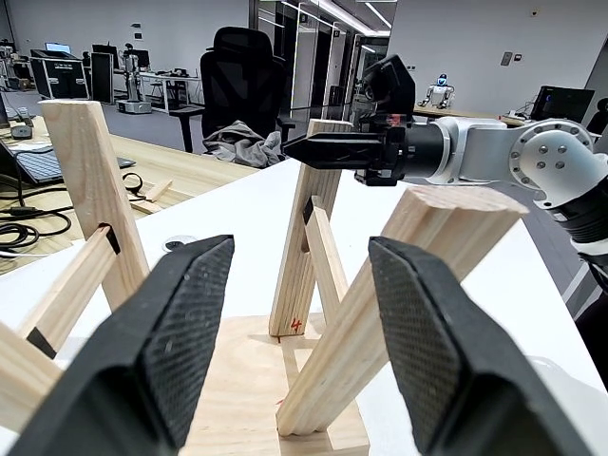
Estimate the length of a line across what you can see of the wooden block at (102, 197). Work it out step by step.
Actual span ≈ 3.4 cm
Edge pixels: (74, 207), (124, 190)
Span in the image = sqrt((124 - 74)^2 + (207 - 190)^2) = 53 px
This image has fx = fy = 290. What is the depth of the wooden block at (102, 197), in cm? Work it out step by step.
Distance from the camera = focal length * actual span / span in the image = 290 * 3.4 / 53 = 18.6 cm
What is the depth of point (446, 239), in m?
0.101
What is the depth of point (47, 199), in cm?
58.0
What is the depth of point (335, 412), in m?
0.182
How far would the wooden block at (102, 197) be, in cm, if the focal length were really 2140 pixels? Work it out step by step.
Distance from the camera = focal length * actual span / span in the image = 2140 * 3.4 / 53 = 137.3 cm
